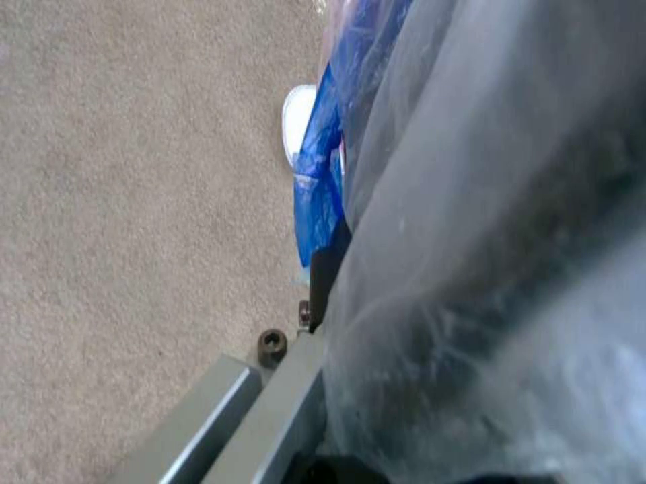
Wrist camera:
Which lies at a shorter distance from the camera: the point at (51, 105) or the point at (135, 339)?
point at (51, 105)

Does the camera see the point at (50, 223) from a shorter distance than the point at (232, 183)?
Yes

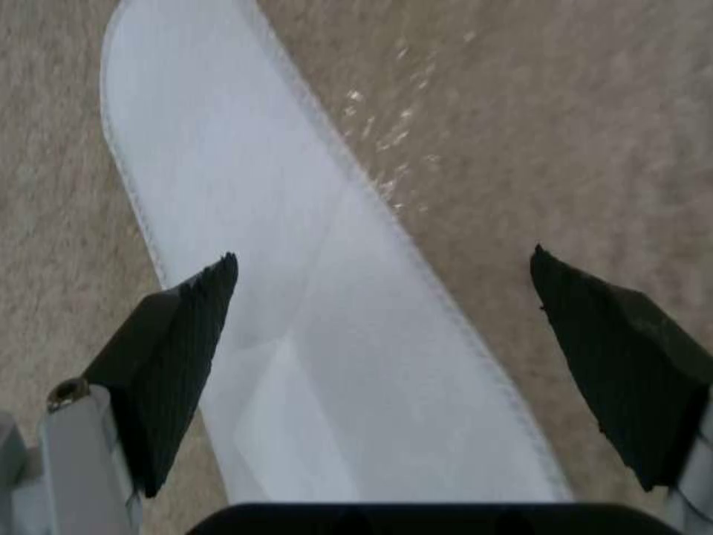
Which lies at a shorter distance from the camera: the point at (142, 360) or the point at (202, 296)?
point at (142, 360)

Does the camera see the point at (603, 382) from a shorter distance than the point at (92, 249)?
Yes

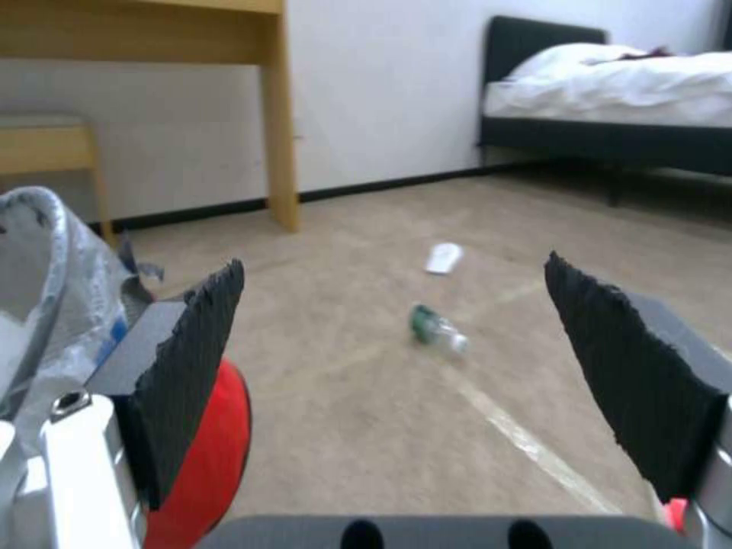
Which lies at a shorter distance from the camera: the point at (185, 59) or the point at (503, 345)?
point at (503, 345)

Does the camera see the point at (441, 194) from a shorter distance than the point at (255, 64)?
No

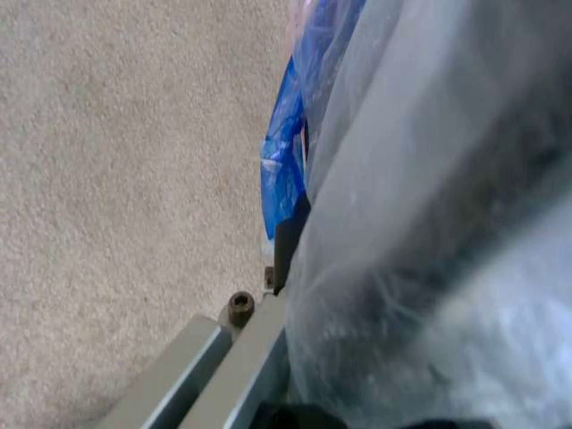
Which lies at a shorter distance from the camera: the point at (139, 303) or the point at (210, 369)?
point at (210, 369)

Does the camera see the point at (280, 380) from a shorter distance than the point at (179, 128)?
Yes

